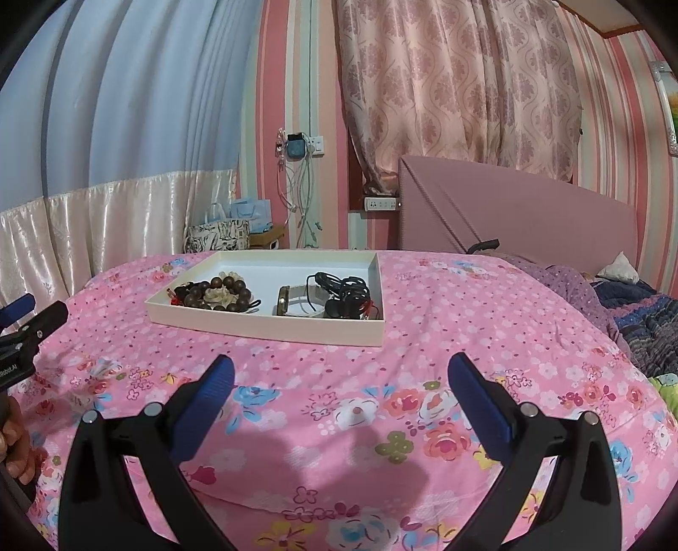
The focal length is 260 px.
which nearer the spot at [285, 235] or the spot at [479, 307]: The spot at [479, 307]
camera-nearest of the spot at [398, 366] and the spot at [365, 146]: The spot at [398, 366]
measured distance the spot at [338, 160] to the spot at [292, 458]: 116.8 centimetres
the spot at [292, 458] range from camera: 14.8 centimetres
depth of the spot at [223, 194]: 116.2 centimetres
3D distance between the spot at [365, 146] and the spot at [223, 194]: 71.9 centimetres
